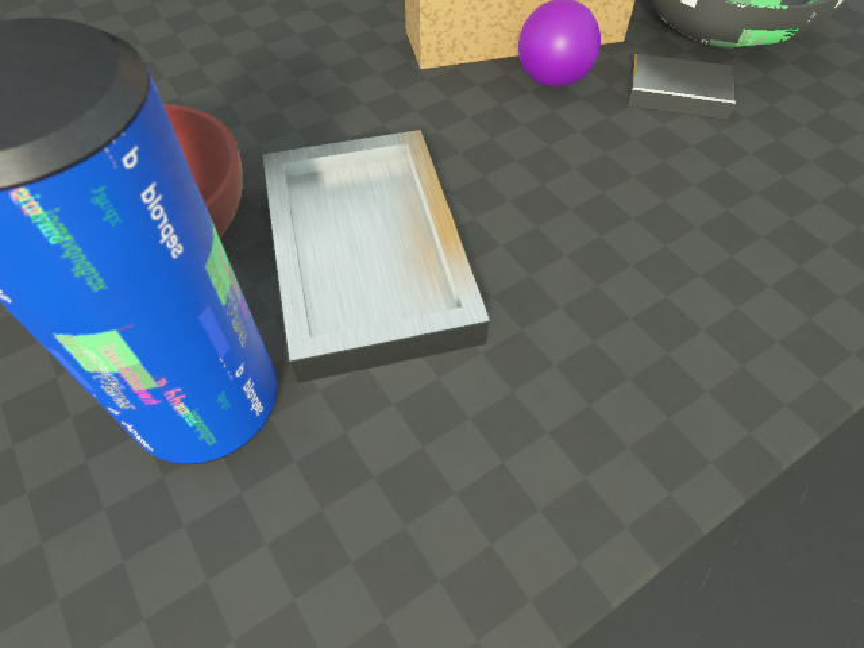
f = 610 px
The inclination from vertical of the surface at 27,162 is 45 deg.
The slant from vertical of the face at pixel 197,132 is 10 deg.
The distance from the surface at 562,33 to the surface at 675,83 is 68 mm.
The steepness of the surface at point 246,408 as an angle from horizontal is 90 deg.
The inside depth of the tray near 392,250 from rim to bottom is 8 mm.
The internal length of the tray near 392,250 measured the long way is 97 mm.
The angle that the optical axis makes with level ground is 56 deg.
